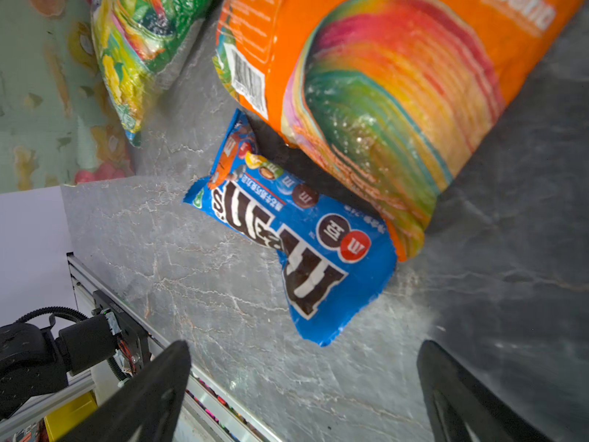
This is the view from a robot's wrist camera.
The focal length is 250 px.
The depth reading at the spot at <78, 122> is 8.4 inches.
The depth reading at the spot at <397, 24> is 2.4 inches.
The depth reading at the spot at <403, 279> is 4.2 inches.
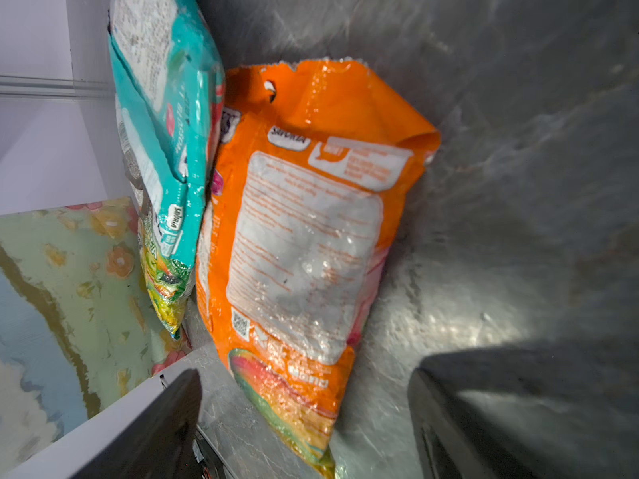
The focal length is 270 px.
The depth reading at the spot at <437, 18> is 2.6 inches.
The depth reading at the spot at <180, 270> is 8.2 inches.
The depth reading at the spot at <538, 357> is 2.8 inches.
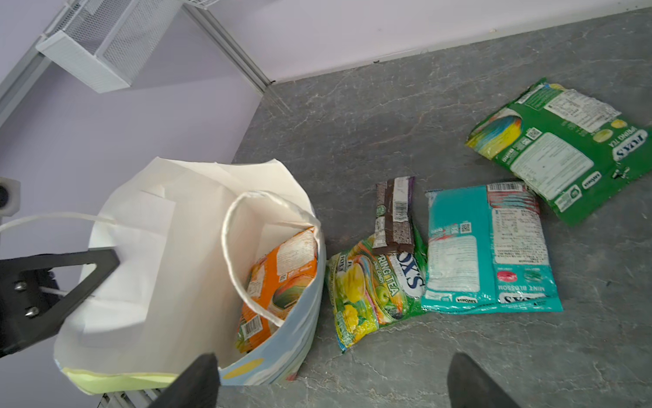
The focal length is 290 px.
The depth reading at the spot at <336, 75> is 26.6 inches.
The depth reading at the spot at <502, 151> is 14.2 inches.
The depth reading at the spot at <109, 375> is 9.8 inches.
